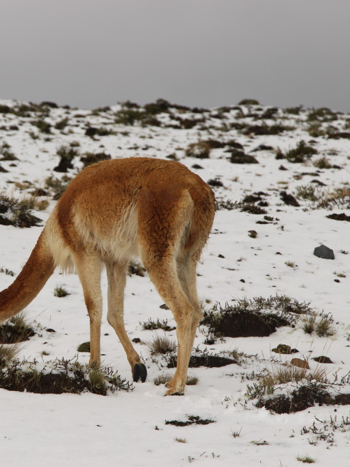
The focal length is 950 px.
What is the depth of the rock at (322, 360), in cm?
1015.6
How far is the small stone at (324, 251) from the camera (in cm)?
1776.6
